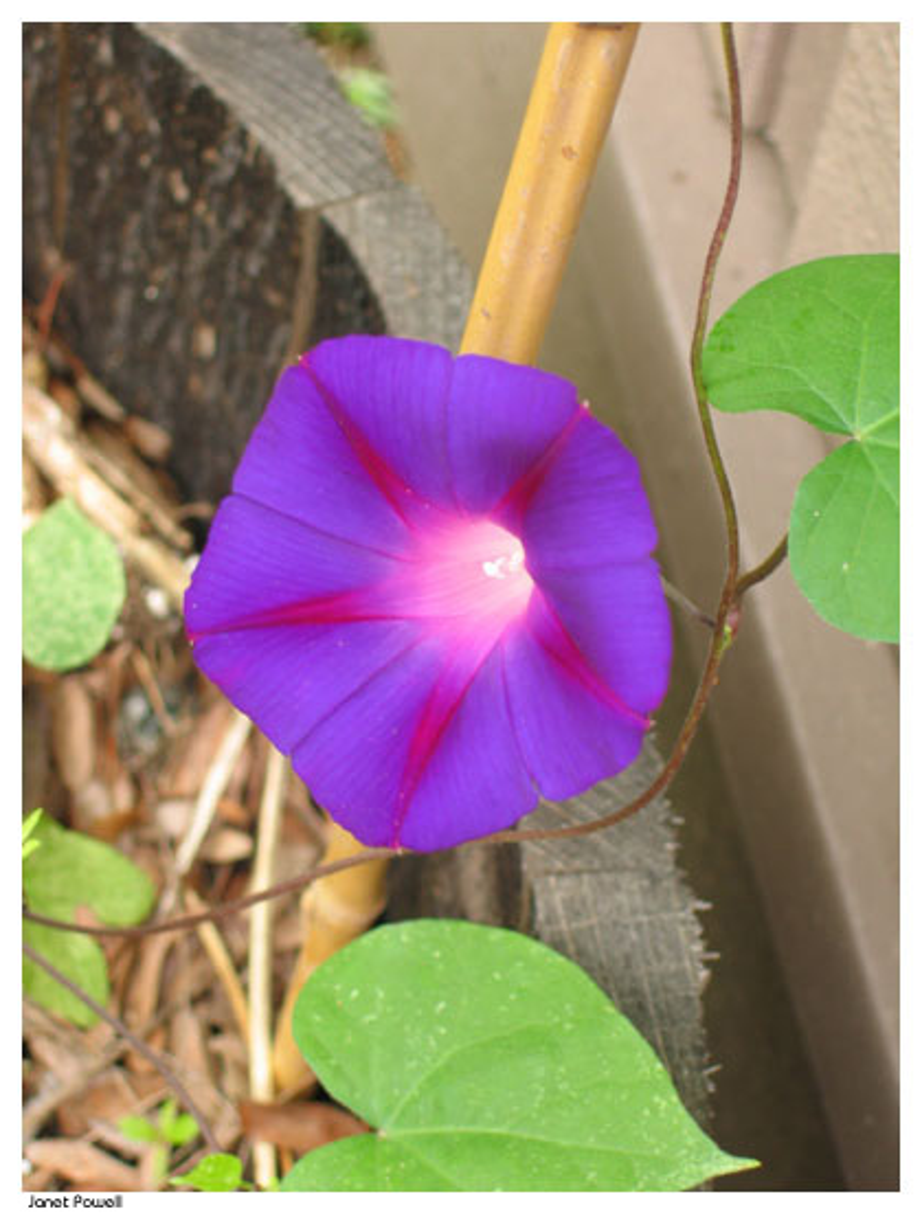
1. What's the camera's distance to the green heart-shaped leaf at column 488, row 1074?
Approximately 11.8 inches.
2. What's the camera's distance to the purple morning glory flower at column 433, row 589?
Approximately 11.1 inches.
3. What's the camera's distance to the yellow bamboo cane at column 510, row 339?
Approximately 11.8 inches.
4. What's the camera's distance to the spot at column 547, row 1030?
Approximately 11.9 inches.
